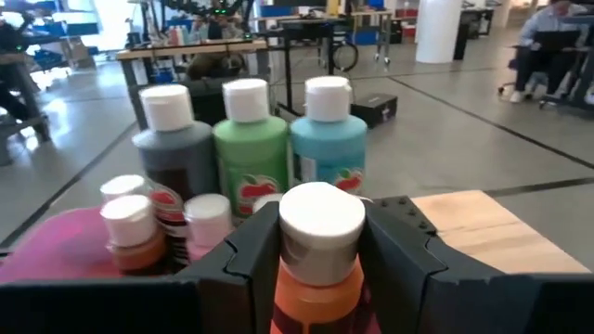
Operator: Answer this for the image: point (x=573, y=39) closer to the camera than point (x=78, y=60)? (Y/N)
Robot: Y
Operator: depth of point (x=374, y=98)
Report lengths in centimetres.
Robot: Seen from the camera, point (x=374, y=98) lies at a depth of 307 centimetres.
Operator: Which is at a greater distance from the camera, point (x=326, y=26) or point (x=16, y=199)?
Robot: Of point (x=326, y=26) and point (x=16, y=199), the more remote from the camera is point (x=326, y=26).
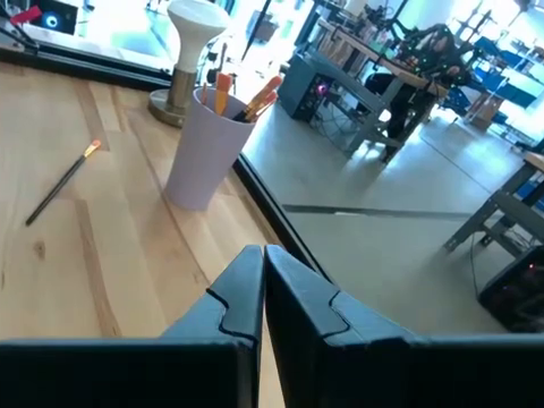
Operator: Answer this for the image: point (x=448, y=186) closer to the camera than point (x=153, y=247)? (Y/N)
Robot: N
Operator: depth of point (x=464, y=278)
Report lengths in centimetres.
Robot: Seen from the camera, point (x=464, y=278) lies at a depth of 261 centimetres.
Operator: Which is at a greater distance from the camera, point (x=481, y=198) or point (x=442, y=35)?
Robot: Of point (x=481, y=198) and point (x=442, y=35), the more remote from the camera is point (x=481, y=198).
